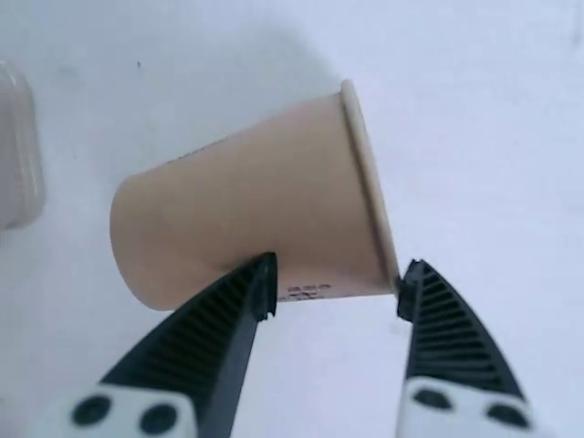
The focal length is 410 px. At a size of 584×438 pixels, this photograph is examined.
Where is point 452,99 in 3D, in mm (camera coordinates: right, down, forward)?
(64, -44, 161)

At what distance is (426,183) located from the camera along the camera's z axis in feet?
0.572

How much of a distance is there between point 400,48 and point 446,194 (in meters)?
0.063

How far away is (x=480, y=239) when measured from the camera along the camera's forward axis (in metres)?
0.184

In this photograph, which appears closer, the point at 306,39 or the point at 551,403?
the point at 306,39

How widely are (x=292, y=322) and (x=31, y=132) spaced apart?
0.140 m

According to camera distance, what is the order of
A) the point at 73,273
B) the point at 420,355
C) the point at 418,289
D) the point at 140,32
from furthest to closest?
the point at 73,273
the point at 140,32
the point at 418,289
the point at 420,355

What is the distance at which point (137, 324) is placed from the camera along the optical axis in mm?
203

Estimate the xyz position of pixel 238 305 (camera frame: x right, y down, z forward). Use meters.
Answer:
(-0.013, 0.024, 0.109)

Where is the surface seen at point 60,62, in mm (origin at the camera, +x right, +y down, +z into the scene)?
(-86, -57, 157)

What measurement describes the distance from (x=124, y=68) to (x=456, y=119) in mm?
130

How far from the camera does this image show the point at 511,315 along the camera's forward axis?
0.200 m

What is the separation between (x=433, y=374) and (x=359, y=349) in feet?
0.422

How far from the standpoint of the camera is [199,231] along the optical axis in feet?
0.481

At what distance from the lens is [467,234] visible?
0.601 ft

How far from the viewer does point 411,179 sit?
17.4 cm

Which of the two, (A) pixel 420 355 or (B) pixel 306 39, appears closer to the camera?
(A) pixel 420 355

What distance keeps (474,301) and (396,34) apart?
4.97 inches

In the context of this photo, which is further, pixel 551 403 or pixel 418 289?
pixel 551 403

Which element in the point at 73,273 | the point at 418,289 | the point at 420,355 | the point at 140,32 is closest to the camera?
the point at 420,355

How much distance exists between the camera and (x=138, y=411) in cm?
7.4

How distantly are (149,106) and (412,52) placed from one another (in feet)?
0.337

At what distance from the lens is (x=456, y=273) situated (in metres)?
0.191
